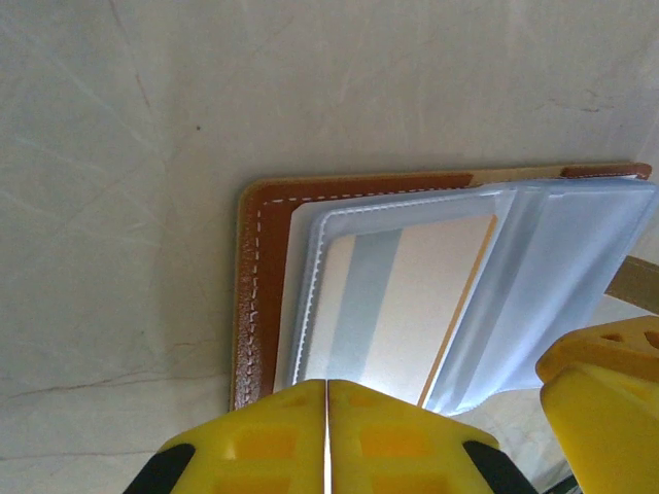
Input: At what distance from the camera does the sleeved card at (396, 298) appear?
Output: 10.1 cm
Input: Give me the depth of the open holder at (249, 298).
Output: 8.2 cm
Input: Between the surface at (317, 415) and the sleeved card at (396, 298), how far is it?
Output: 3.9 cm
